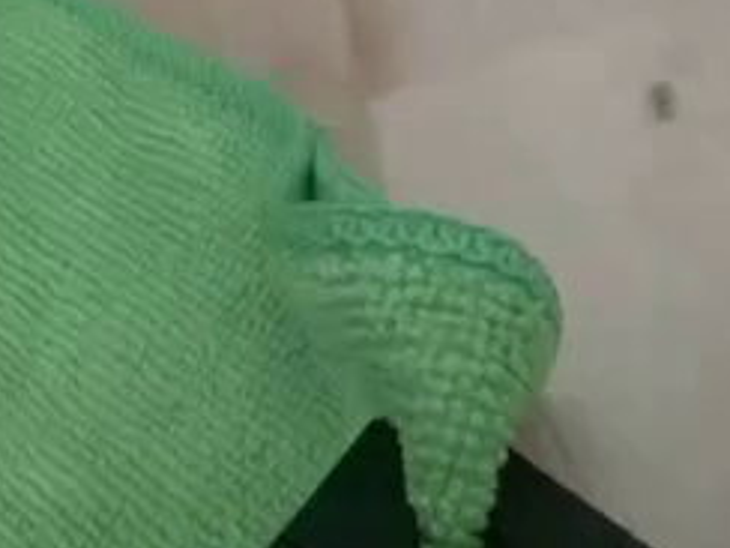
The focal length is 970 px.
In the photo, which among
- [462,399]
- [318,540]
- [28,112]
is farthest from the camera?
[28,112]

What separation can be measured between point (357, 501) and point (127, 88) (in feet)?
0.295

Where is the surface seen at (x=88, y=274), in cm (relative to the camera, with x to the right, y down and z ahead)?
(-4.0, 0.0, 13.7)

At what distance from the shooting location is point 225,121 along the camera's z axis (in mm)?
140

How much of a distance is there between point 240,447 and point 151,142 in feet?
0.164

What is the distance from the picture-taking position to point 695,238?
0.379ft

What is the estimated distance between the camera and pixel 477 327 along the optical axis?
10.3cm

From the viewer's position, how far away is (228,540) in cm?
11.5

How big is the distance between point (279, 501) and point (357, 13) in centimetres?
7.4

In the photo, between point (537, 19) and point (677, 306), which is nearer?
point (677, 306)

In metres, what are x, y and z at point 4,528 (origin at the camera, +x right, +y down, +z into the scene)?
(-0.048, 0.034, 0.125)

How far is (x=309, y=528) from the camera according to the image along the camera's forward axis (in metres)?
0.076

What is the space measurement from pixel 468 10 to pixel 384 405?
0.210 ft

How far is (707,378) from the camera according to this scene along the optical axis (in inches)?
4.27

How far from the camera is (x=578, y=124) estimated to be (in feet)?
0.415

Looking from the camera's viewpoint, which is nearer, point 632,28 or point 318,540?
point 318,540

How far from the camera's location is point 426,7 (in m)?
0.143

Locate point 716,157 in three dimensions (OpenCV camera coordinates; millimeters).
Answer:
(42, -14, 119)

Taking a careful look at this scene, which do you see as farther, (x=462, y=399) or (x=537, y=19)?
(x=537, y=19)

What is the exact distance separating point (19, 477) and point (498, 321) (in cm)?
6.9

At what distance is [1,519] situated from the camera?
0.126 metres

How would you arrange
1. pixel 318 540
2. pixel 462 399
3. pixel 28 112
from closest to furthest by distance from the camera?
1. pixel 318 540
2. pixel 462 399
3. pixel 28 112

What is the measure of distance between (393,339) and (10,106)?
0.086m
